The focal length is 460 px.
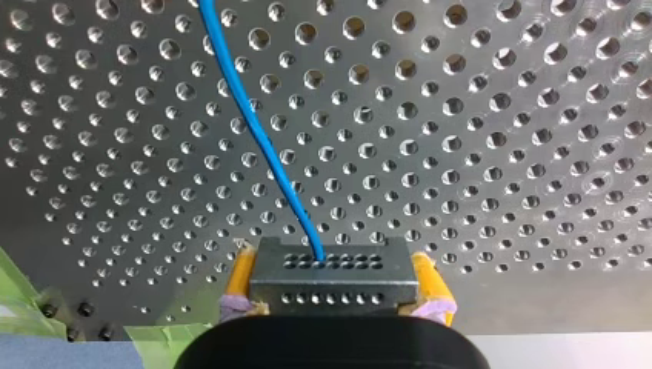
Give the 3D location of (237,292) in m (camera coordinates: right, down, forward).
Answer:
(-0.022, 0.023, 0.114)

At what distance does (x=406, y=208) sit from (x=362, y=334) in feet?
0.583

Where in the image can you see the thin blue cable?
[260, 139]

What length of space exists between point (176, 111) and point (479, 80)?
0.141m

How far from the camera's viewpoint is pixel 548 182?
231mm

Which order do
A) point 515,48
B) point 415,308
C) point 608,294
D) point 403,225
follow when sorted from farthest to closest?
point 608,294 > point 403,225 > point 515,48 > point 415,308

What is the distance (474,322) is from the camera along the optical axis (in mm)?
308

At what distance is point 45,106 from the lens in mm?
225

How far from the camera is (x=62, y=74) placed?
0.213 m

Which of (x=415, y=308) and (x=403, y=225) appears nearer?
(x=415, y=308)

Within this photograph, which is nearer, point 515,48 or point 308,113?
point 515,48

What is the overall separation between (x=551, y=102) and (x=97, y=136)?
0.711 feet

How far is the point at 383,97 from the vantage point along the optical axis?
8.25 inches

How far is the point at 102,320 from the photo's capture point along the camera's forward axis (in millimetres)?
341

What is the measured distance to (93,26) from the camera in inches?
7.78

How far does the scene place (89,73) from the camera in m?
0.212

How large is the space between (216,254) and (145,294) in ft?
0.234

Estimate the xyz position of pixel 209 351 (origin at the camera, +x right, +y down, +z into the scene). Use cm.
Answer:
(-2.0, 2.6, 7.8)

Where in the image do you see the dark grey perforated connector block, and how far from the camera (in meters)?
(331, 266), 0.119 meters
